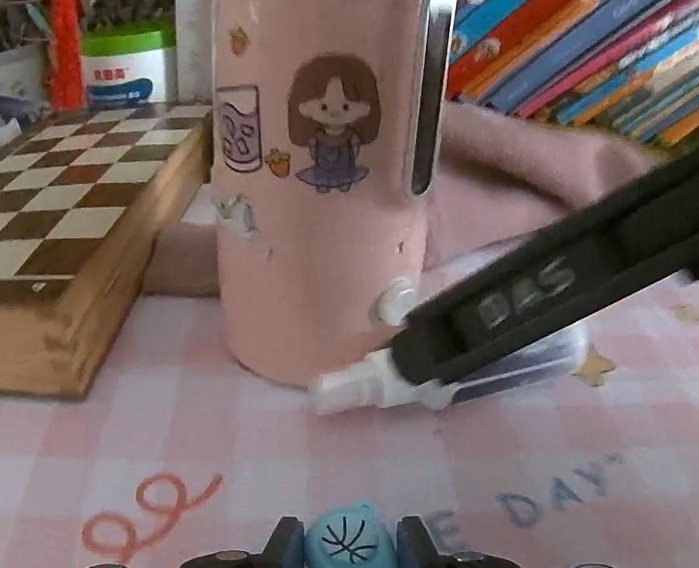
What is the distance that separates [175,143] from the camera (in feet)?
1.10

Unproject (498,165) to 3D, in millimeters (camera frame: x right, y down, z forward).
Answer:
(90, -75, 342)

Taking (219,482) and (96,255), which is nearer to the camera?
(219,482)

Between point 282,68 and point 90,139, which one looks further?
point 90,139

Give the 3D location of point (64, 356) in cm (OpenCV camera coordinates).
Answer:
(-11.1, 2.4, 20.3)

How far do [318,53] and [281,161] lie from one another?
3.7 cm

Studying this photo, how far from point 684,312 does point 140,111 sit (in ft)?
1.30

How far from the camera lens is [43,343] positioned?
0.20 m

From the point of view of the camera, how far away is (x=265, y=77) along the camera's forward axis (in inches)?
6.65

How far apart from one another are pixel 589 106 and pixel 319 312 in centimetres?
37.9

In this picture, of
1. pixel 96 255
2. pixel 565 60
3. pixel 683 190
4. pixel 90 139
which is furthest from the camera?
pixel 565 60

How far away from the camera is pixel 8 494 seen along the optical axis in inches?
6.82

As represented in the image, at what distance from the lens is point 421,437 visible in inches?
8.36

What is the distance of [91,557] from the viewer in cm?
15.8

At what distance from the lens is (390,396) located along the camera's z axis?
8.22 inches

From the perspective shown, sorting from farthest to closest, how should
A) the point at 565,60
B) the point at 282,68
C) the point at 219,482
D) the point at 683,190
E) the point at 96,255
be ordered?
1. the point at 565,60
2. the point at 96,255
3. the point at 219,482
4. the point at 282,68
5. the point at 683,190

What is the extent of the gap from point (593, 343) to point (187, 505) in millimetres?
207

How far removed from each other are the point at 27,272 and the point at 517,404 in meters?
0.21

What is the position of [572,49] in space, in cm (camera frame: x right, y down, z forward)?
(18.3, -20.6, 43.7)

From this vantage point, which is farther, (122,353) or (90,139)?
(90,139)

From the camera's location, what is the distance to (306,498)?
0.609 ft

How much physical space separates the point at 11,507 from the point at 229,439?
0.286 feet

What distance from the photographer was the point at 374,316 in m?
0.22
